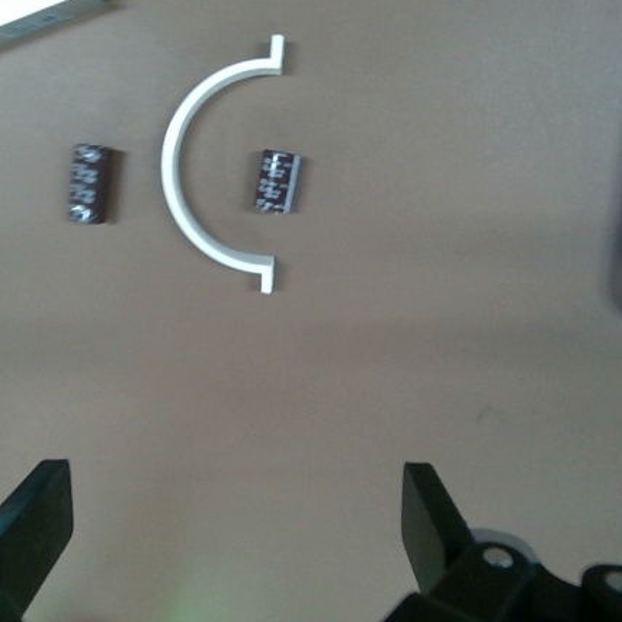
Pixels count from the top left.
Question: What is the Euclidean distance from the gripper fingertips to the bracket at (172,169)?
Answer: 32.5 cm

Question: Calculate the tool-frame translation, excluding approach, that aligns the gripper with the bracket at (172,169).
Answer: left: 6.9 cm; up: 12.4 cm

